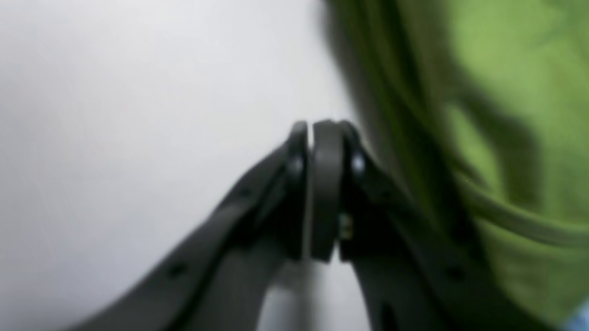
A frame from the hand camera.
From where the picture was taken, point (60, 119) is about 10 centimetres away.
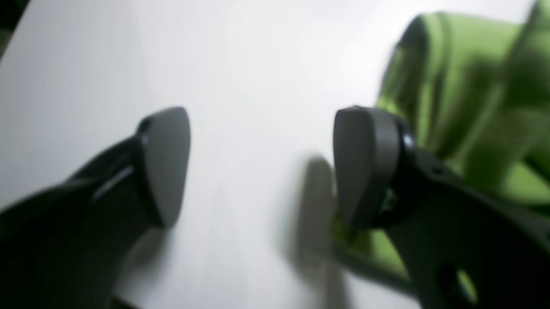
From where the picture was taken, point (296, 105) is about 14 centimetres away.
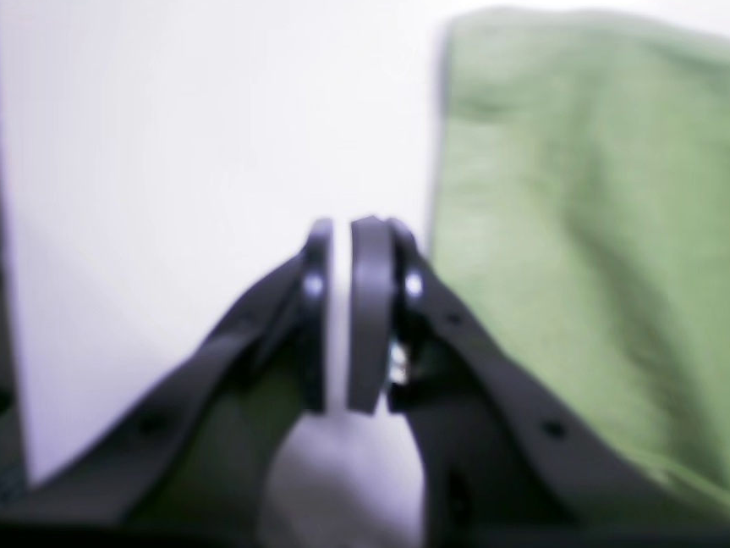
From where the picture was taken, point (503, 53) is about 14 centimetres away.
